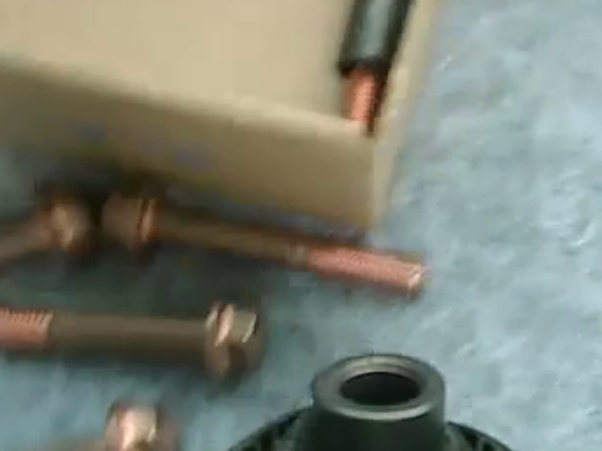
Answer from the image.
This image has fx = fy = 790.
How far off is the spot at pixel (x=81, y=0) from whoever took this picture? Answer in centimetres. Roughly 21.9cm.
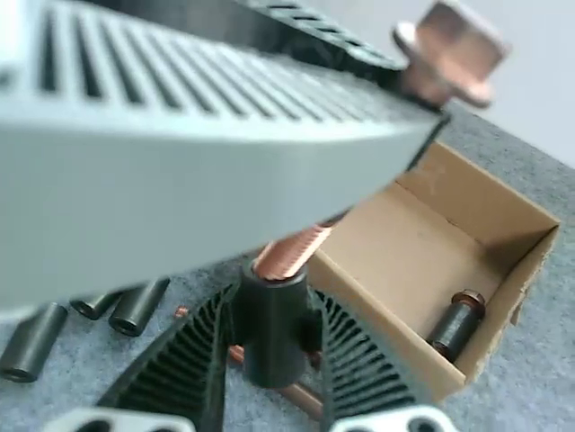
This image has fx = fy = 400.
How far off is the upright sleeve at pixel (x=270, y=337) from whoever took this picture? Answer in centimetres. Roughly 11.1cm.
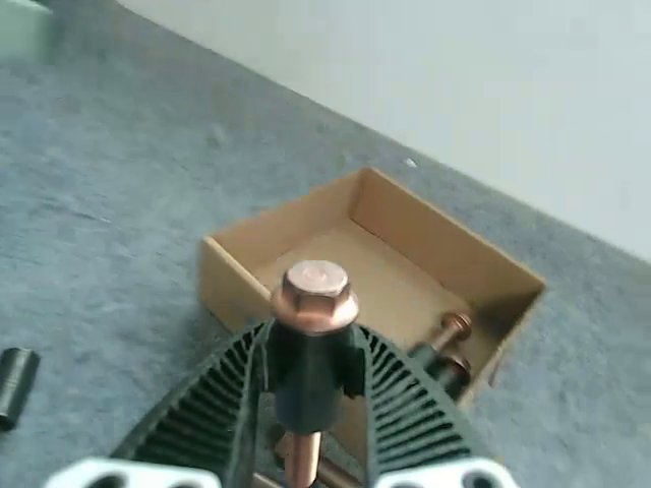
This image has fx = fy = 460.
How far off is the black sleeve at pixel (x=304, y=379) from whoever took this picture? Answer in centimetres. Roughly 11.4cm.
